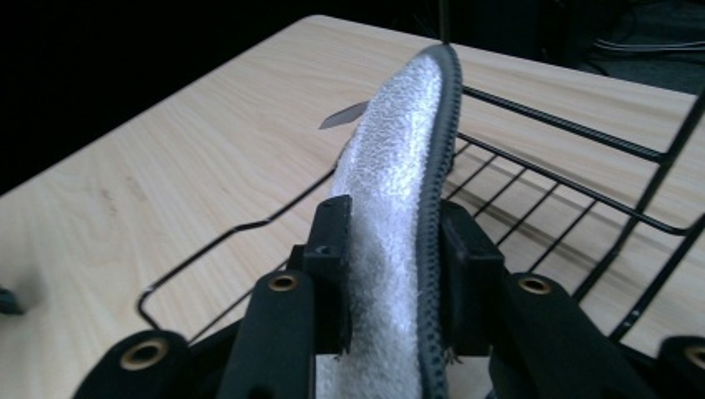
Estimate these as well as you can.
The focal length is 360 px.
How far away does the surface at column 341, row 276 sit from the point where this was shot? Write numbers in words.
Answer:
Seven centimetres
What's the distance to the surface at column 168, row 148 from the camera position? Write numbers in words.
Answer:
Thirty-six centimetres
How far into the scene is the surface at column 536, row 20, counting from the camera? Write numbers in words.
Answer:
One hundred fourteen centimetres
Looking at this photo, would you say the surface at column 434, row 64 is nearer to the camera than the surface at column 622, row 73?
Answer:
Yes
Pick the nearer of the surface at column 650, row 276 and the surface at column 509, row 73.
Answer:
The surface at column 650, row 276
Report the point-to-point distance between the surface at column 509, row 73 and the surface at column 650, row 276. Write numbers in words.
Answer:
Nineteen centimetres
